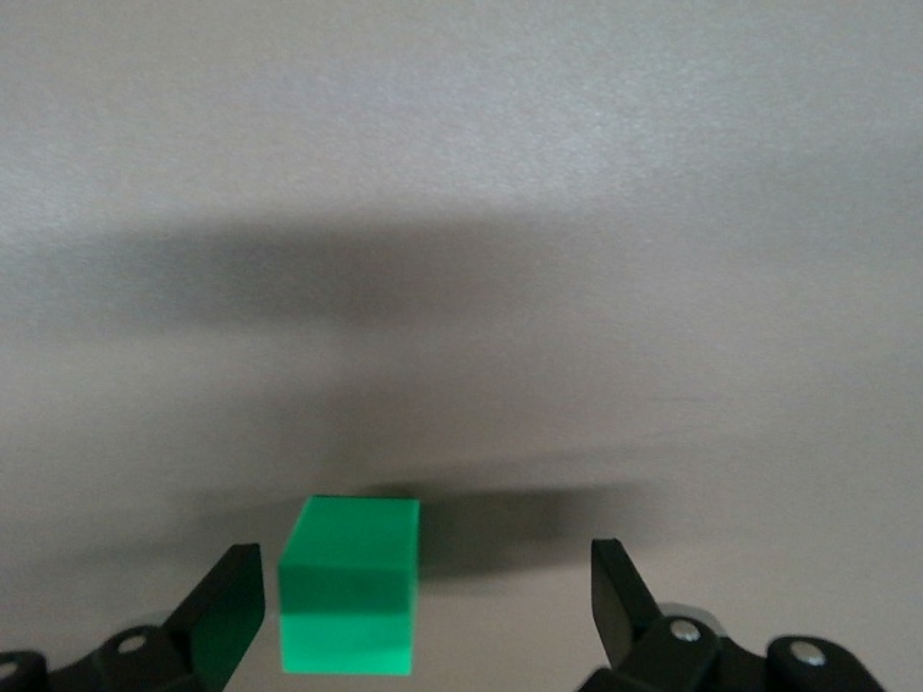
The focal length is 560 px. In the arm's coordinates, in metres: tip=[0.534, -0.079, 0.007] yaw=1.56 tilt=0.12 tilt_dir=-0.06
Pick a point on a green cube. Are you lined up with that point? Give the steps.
Green cube: at (348, 565)
Where the gripper would land: (431, 524)
Offset right in the image ≈ -0.019 m
Offset up in the image ≈ 0.009 m, ignoring height (the point only appears below the landing spot because of the viewpoint)
Image right, in the arm's axes = (cos(yaw), sin(yaw)) = (cos(1.56), sin(1.56)) = (0.011, 1.000)
Image up, in the arm's axes = (-sin(yaw), cos(yaw)) = (-1.000, 0.011)
Move = offset right * image right + offset up * image up = -0.019 * (0.011, 1.000) + 0.009 * (-1.000, 0.011) = (-0.009, -0.019) m
New position = tip + move = (0.534, -0.079) + (-0.009, -0.019) = (0.525, -0.098) m
Distance to move = sqrt((-0.009)^2 + (-0.019)^2) = 0.021 m
Lined up (within 0.02 m)? 0.021 >= 0.02, so no
